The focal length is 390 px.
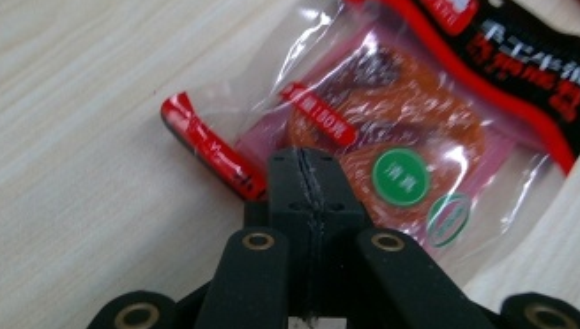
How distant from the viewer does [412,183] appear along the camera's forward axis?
0.11 meters

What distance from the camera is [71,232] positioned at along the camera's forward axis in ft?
0.40

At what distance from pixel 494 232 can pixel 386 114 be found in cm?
6.3

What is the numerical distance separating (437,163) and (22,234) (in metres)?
0.13

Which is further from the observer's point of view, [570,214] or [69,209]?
[570,214]

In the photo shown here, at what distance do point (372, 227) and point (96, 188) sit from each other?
9.5 cm

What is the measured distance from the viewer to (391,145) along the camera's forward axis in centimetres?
10.9

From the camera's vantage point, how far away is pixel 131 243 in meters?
0.12

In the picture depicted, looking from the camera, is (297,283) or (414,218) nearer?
(297,283)

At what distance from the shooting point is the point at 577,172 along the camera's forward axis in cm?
15.1

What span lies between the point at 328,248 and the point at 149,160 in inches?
3.23

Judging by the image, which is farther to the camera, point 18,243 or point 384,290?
point 18,243

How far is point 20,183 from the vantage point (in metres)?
0.13

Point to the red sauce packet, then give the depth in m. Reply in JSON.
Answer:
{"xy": [411, 112], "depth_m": 0.113}

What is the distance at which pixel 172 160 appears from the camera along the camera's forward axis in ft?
0.44

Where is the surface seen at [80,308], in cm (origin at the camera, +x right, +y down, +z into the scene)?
(-6.6, 4.5, 11.7)

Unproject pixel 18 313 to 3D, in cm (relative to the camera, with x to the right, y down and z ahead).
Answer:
(-8.4, 4.7, 11.4)

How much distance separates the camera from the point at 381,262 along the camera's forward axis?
2.61 inches
